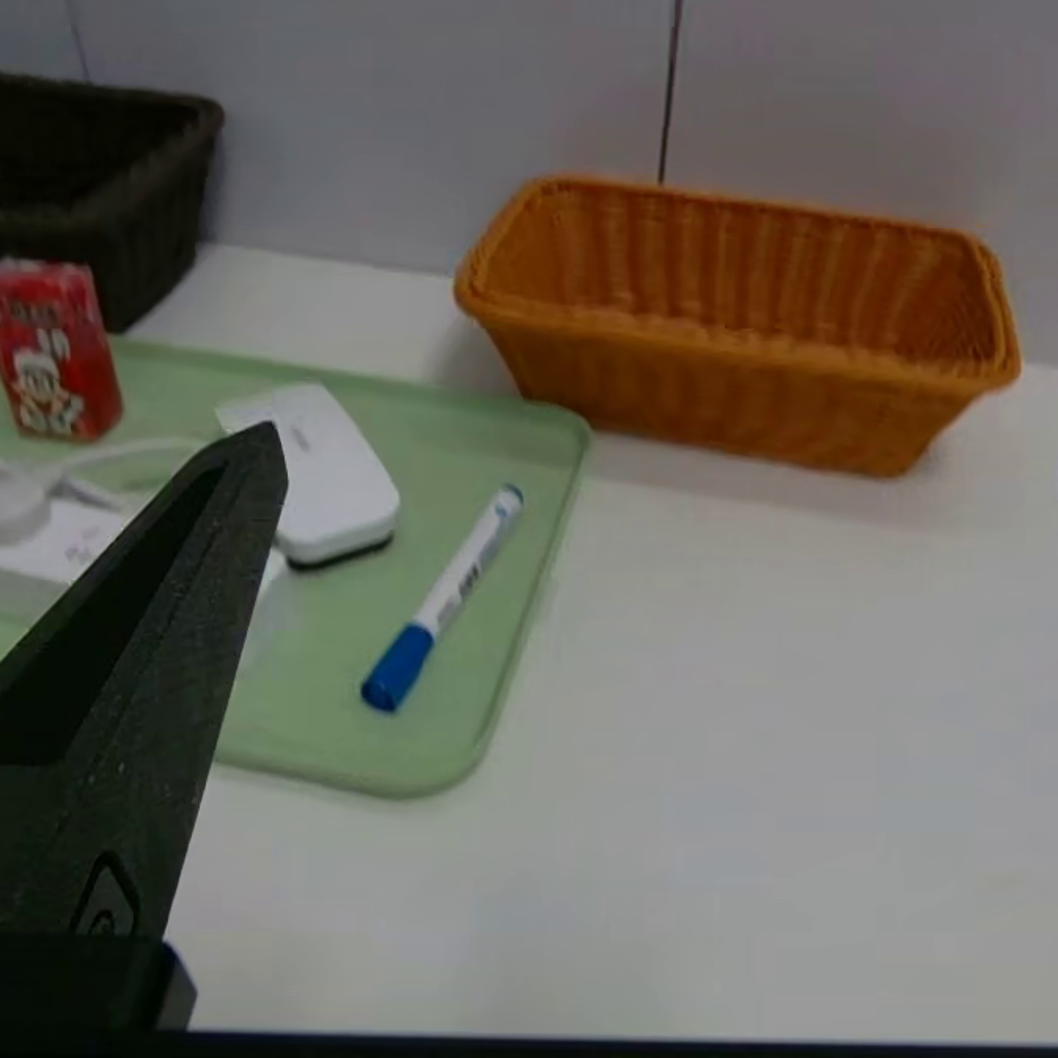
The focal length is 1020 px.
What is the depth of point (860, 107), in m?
0.605
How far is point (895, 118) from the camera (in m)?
0.605
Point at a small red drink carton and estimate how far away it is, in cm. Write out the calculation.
Position in the image: (40, 301)
Endpoints: (27, 261), (74, 439)
Size in the image = √((74 - 27)² + (439 - 261)²) = 184 px
True size ≈ 9.4 cm
Distance from the camera = focal length · true size / size in the image = 1020 · 9.4 / 184 = 52.1 cm
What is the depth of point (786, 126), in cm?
62.0
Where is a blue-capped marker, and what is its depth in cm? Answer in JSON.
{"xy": [395, 670], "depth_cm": 41.1}
